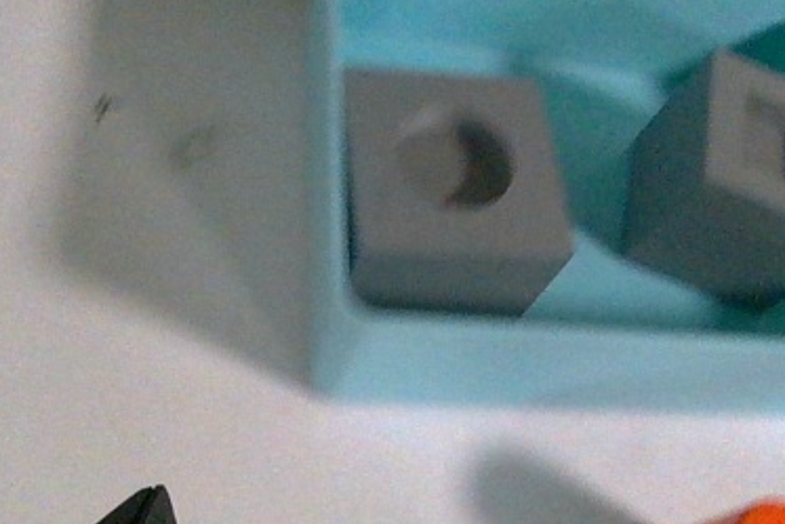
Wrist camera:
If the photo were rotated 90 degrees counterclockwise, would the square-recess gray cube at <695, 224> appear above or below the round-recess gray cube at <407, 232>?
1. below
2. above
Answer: 2
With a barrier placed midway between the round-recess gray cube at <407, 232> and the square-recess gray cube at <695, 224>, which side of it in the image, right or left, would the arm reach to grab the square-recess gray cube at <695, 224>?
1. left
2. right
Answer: 2
